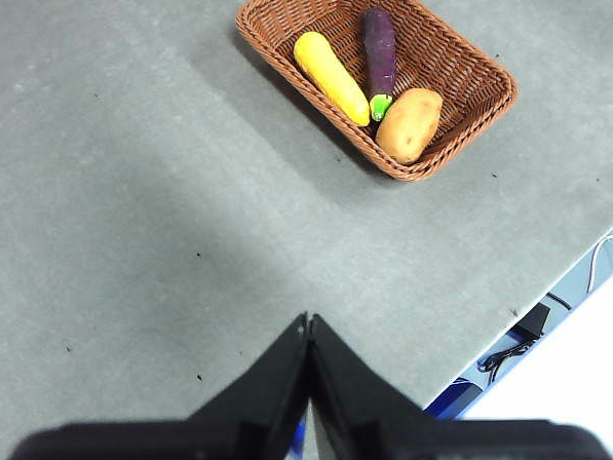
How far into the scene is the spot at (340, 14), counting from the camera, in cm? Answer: 62.6
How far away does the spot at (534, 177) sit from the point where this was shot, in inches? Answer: 21.7
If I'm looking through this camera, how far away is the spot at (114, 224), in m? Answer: 0.493
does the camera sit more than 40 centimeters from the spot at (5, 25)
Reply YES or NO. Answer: YES.
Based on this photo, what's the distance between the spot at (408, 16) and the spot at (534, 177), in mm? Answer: 245
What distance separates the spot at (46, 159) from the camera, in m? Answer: 0.519
